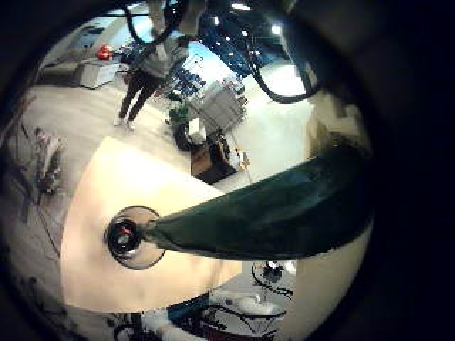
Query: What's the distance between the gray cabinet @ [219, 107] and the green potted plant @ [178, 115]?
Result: Around 33.9 inches
